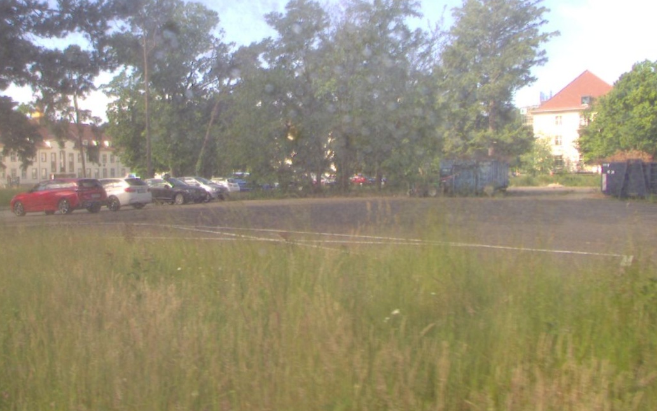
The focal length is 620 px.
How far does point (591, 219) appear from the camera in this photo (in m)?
18.4

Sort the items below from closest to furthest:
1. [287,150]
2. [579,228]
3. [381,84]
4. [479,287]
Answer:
[479,287]
[579,228]
[381,84]
[287,150]

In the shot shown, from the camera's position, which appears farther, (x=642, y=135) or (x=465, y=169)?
(x=642, y=135)

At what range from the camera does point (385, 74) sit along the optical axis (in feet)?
97.1

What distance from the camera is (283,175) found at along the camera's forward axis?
34859 mm

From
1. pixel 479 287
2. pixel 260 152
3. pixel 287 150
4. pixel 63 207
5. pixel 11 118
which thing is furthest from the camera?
pixel 11 118

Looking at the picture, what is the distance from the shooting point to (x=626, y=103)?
234ft

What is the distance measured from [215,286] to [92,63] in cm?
1502

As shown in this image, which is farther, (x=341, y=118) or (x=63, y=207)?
(x=341, y=118)

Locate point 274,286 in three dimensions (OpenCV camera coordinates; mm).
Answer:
(-470, 662, 5301)

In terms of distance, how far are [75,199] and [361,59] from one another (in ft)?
52.2

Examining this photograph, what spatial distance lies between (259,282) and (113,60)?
51.9 ft

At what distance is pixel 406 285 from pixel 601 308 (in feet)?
5.41

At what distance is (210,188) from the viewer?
33.8 meters

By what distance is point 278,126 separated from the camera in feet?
95.5

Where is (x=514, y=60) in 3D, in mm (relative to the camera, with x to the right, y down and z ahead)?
(23167, -17774, 82829)

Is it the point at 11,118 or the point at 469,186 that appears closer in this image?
the point at 469,186

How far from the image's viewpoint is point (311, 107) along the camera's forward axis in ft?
107

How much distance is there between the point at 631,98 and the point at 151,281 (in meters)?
74.1

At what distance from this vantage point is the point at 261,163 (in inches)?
1330

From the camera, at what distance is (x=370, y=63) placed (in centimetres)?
3426

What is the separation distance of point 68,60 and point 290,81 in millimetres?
14531

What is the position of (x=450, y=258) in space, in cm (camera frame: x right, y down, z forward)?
(91, 39, 497)
